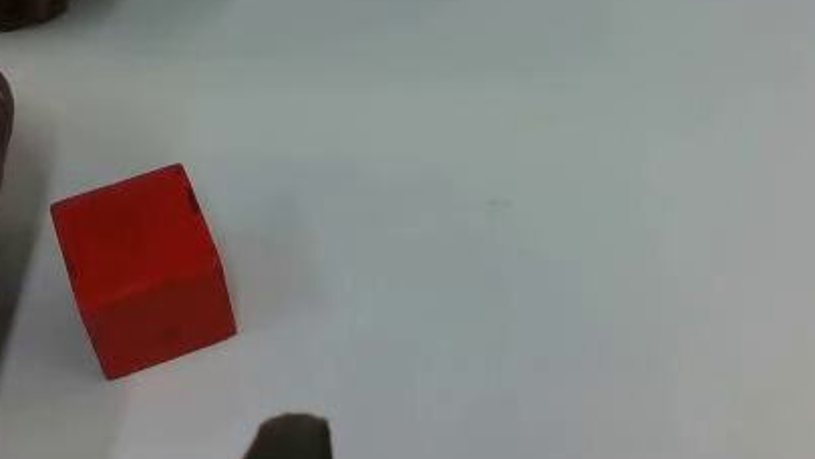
How much is the width of the red cube (inches)?
Answer:
about 1.9 inches
Let me know the depth of the red cube. Report lengths in inches.
Answer:
about 16.2 inches
